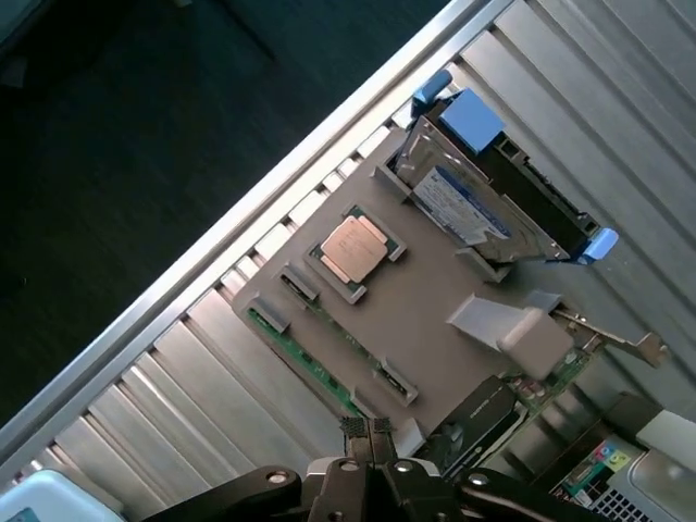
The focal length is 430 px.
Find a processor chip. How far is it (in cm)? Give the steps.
Location: (353, 247)
Endpoints: (333, 270), (376, 227)
Apparent span = √((376 - 333)² + (270 - 227)²) = 61 px
Actual span ≈ 4.8 cm
Distance from the camera = focal length · actual span / apparent span = 430 · 4.8 / 61 = 33.8 cm
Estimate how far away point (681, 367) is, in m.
0.361
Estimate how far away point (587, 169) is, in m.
0.363
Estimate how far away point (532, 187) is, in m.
0.206
